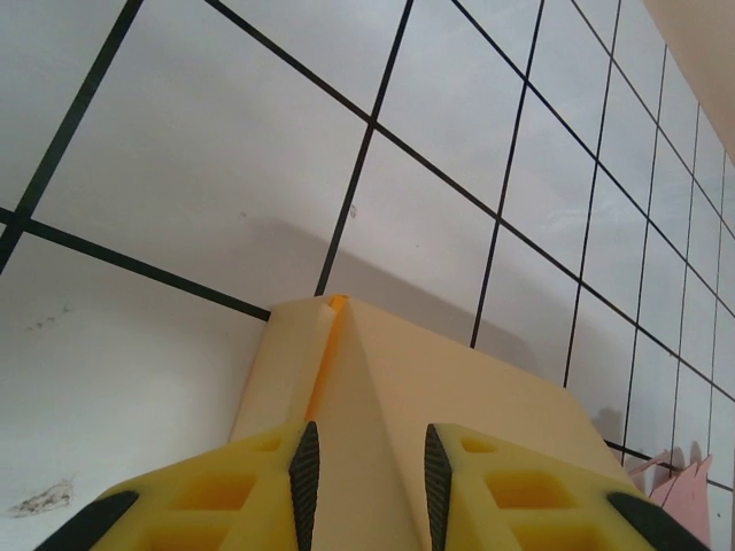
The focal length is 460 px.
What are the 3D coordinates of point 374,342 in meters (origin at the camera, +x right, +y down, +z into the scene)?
(0.003, 0.021, 0.146)

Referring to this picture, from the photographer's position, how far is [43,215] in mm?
130

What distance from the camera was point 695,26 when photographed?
464 millimetres

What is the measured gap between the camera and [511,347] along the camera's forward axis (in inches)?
10.42

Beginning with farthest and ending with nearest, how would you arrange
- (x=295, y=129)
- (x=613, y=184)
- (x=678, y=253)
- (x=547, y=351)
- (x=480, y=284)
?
(x=678, y=253) → (x=613, y=184) → (x=547, y=351) → (x=480, y=284) → (x=295, y=129)

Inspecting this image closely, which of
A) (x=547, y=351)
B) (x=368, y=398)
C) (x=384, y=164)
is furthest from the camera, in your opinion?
(x=547, y=351)

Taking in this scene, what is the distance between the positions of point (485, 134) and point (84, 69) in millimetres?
199

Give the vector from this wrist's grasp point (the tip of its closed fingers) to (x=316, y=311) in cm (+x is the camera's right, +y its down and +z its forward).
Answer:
(-1.7, -2.3, 5.4)

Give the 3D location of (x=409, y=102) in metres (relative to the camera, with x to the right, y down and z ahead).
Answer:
(0.022, -0.087, 0.224)

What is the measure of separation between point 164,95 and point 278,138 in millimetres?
43

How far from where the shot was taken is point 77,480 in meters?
0.131

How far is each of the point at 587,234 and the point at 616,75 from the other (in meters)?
0.154

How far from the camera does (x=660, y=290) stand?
0.410 m

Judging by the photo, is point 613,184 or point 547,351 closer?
point 547,351

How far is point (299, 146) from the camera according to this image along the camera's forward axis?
0.184 metres

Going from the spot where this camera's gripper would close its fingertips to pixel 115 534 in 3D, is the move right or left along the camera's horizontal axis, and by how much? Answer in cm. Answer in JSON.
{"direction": "left", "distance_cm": 3.2}

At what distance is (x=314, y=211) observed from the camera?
0.612 ft

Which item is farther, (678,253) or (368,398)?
(678,253)

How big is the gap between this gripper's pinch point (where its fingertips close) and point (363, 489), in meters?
0.031

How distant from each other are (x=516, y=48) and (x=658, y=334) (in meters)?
0.283

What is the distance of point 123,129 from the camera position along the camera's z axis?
0.144 metres

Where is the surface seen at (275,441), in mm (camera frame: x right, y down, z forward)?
(-16, 29, 82)

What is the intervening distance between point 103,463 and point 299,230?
0.102m

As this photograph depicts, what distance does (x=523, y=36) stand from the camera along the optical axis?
29.2 cm

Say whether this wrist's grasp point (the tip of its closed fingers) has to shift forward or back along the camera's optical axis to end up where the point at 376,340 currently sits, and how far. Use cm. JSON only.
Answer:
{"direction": "forward", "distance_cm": 5.4}

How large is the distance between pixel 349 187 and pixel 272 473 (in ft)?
0.482
